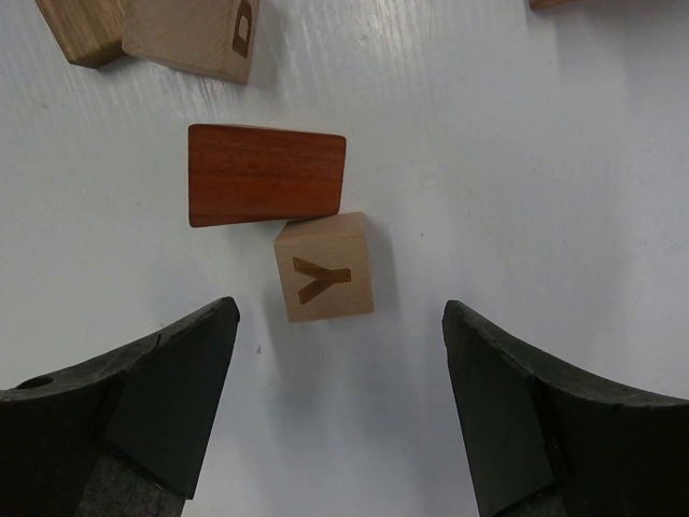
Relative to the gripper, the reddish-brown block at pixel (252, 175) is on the left.
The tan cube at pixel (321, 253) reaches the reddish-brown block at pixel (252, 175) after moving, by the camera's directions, 2.1 centimetres to the left, 2.5 centimetres up and 0.6 centimetres back.
